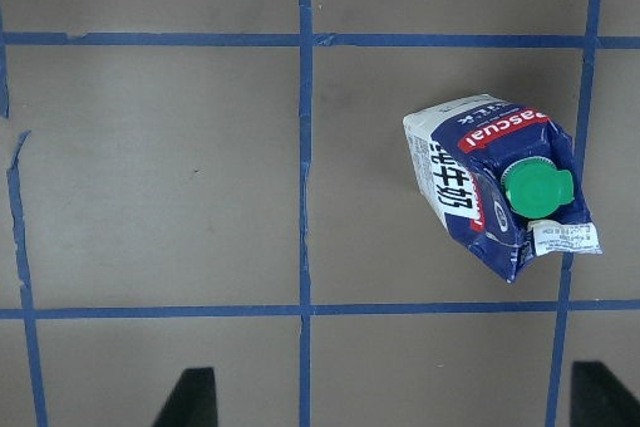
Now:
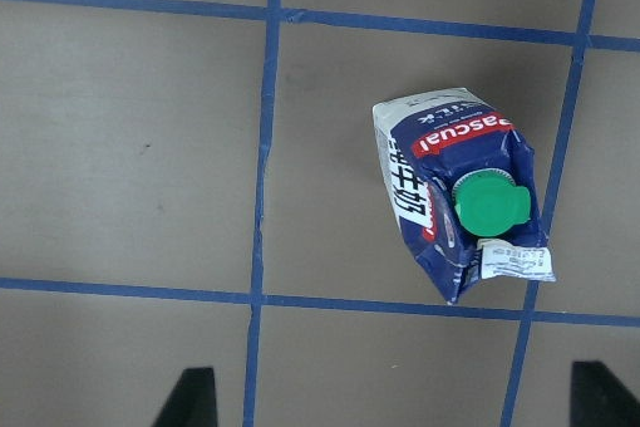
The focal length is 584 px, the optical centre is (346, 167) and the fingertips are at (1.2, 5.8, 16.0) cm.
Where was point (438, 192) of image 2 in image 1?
[490, 181]
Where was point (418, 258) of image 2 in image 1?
[470, 247]
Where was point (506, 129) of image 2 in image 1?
[543, 121]
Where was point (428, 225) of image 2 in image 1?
[476, 217]
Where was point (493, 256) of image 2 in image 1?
[544, 235]
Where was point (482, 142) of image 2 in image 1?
[523, 134]
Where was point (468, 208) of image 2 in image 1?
[518, 193]
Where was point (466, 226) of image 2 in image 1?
[517, 210]
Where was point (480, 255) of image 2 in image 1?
[531, 236]
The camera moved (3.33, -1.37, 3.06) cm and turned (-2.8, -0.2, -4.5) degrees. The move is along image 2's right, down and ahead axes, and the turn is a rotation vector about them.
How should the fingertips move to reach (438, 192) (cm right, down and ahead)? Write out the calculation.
In image 1: (490, 181)
Lens distortion: small
With the camera's turn undone = (490, 181) rotated by (2.8, 0.2, 4.5) degrees = (492, 164)
Shift in x = 492 - 438 = 54 px
Pixels from centre = 492 - 346 = 146 px
Depth = (focal length * move right - pixels from centre * move ahead) / shift = (584 * 3.33 - 146 * 3.06) / 54 = (1944.72 - 446.76) / 54 = 1497.96 / 54 = 27.7 cm
Right of the camera = (x - centre x) * depth / focal length = (438 - 346) * 27.7 / 584 = 4.4 cm
Down from the camera = (y - centre y) * depth / focal length = (192 - 167) * 27.7 / 584 = 1.2 cm
From the fingertips = (right, down, depth) - fingertips = (4.4, 1.2, 27.7) - (1.2, 5.8, 16.0) = (3.2, -4.6, 11.7) cm
Would the fingertips close on that exact spot? no
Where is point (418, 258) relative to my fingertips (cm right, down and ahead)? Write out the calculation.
In image 1: (470, 247)
Lens distortion: small
With the camera's turn undone = (470, 247) rotated by (2.8, 0.2, 4.5) degrees = (466, 228)
Shift in x = 466 - 418 = 48 px
Pixels from centre = 466 - 346 = 120 px
Depth = (focal length * move right - pixels from centre * move ahead) / shift = (584 * 3.33 - 120 * 3.06) / 48 = (1944.72 - 367.2) / 48 = 1577.52 / 48 = 32.9 cm
Right of the camera = (x - centre x) * depth / focal length = (418 - 346) * 32.9 / 584 = 4.1 cm
Down from the camera = (y - centre y) * depth / focal length = (258 - 167) * 32.9 / 584 = 5.1 cm
From the fingertips = (right, down, depth) - fingertips = (4.1, 5.1, 32.9) - (1.2, 5.8, 16.0) = (2.9, -0.7, 16.9) cm
Would the fingertips close on that exact spot? no
